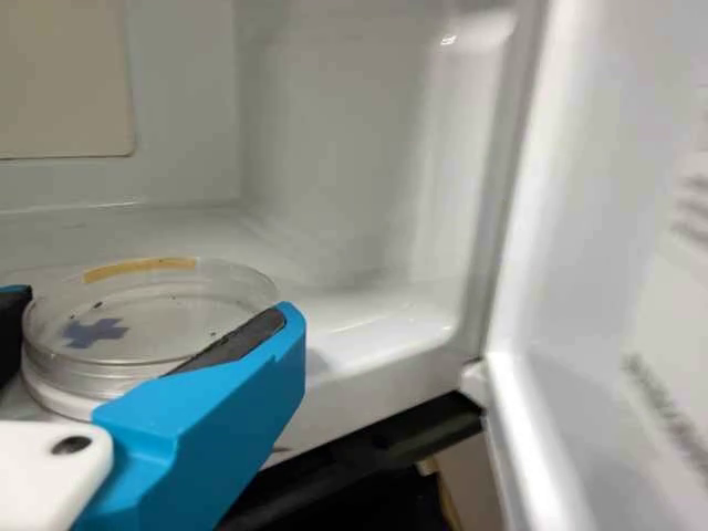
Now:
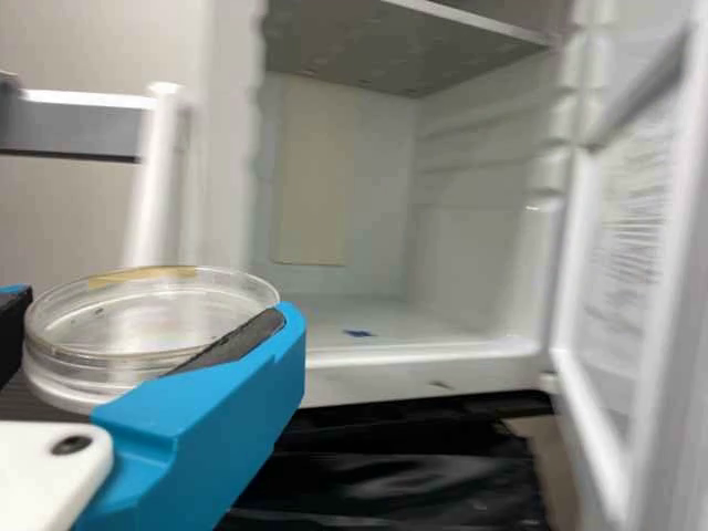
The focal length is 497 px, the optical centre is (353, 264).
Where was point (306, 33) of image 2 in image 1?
out of view
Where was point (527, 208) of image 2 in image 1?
[443, 43]
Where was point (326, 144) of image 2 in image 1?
out of view
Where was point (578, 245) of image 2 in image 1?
[568, 134]
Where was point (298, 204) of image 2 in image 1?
[10, 39]
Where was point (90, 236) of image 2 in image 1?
out of view
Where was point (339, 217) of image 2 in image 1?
[106, 63]
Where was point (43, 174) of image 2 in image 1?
out of view
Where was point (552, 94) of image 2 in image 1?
out of view
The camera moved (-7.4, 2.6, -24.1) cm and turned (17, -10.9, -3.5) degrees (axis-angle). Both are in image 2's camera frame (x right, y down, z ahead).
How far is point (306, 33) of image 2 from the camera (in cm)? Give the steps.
In image 1: out of view, so can't triangulate
Depth ≈ 48.0 cm
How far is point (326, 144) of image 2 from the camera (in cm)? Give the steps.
In image 1: out of view, so can't triangulate
Depth ≈ 62.3 cm
